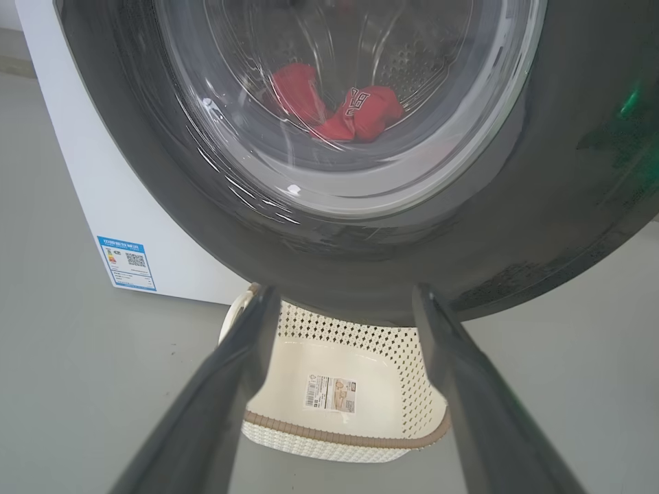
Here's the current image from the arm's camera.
the point at <628, 387> distance to camera: 623mm
estimated depth of the point at <68, 263>: 635mm
depth reading for the point at <395, 401>: 527mm
the point at <302, 468> camera range: 450mm
viewer distance to the point at <397, 136>: 402mm
